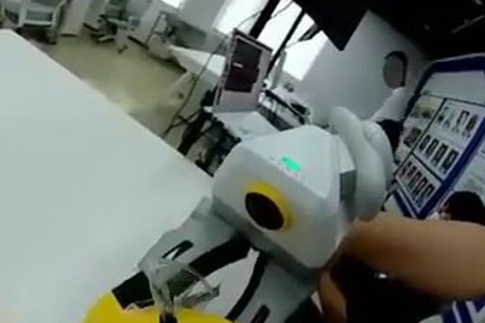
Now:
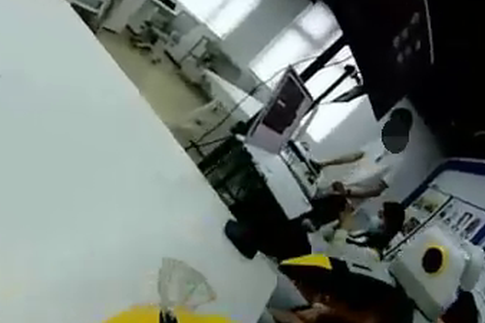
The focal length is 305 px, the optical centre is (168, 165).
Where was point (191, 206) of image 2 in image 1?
[177, 188]
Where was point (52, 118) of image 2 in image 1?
[29, 154]
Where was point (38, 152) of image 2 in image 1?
[25, 190]
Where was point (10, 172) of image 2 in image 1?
[7, 216]
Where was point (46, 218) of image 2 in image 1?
[47, 244]
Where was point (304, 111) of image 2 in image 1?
[268, 62]
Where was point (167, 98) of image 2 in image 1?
[143, 82]
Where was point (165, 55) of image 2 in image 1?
[130, 40]
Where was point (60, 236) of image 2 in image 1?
[62, 254]
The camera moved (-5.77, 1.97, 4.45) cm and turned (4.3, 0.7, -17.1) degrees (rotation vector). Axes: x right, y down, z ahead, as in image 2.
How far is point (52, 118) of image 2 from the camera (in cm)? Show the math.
In image 1: (29, 154)
Lens distortion: too large to triangulate
Depth ≈ 47.1 cm
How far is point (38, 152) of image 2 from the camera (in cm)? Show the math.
In image 1: (25, 190)
Lens distortion: too large to triangulate
Depth ≈ 39.6 cm
